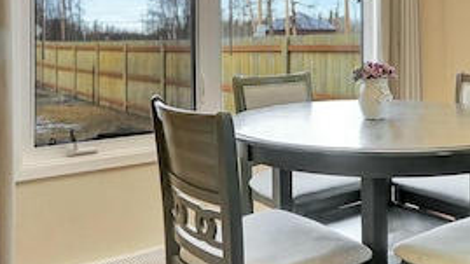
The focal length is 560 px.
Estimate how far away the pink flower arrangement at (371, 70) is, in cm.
198.5
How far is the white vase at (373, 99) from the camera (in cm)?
198.6
